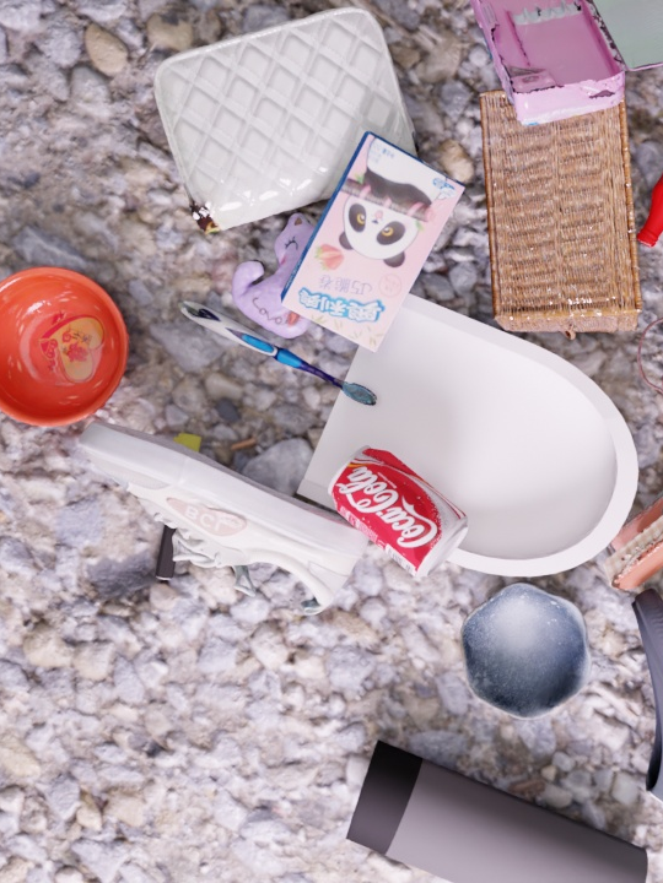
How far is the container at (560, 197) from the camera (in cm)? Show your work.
Edge pixels: (500, 90), (516, 331)
Real size parallel to the image plane ≈ 19.3 cm
Apparent size = √((516 − 500)² + (331 − 90)²) = 242 px
Focal length ≈ 1130 px
Distance = focal length × real size ÷ apparent size = 1130 × 19.3 ÷ 242 = 90.1 cm
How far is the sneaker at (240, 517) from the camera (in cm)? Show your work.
Edge pixels: (78, 443), (355, 566)
Real size parallel to the image plane ≈ 24.4 cm
Apparent size = √((355 − 78)² + (566 − 443)²) = 303 px
Distance = focal length × real size ÷ apparent size = 1130 × 24.4 ÷ 303 = 91.0 cm
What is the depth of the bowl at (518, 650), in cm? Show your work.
Edge pixels: (525, 582), (525, 718)
Real size parallel to the image plane ≈ 11.3 cm
Apparent size = 718 − 582 = 136 px
Distance = focal length × real size ÷ apparent size = 1130 × 11.3 ÷ 136 = 93.9 cm
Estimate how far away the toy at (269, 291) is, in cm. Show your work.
Edge pixels: (294, 212), (289, 338)
Real size parallel to the image plane ≈ 10.5 cm
Apparent size = √((294 − 289)² + (338 − 212)²) = 126 px
Distance = focal length × real size ÷ apparent size = 1130 × 10.5 ÷ 126 = 94.2 cm
